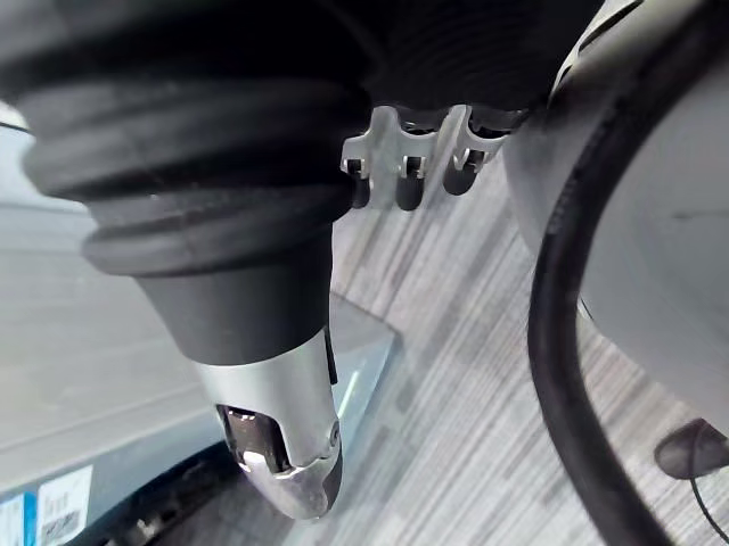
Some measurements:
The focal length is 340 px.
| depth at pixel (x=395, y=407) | 26 inches |
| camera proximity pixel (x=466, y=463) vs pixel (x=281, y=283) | pixel (x=281, y=283) |
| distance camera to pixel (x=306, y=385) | 3 inches |
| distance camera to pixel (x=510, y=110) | 4 inches |
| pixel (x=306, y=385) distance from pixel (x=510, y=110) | 4 inches |
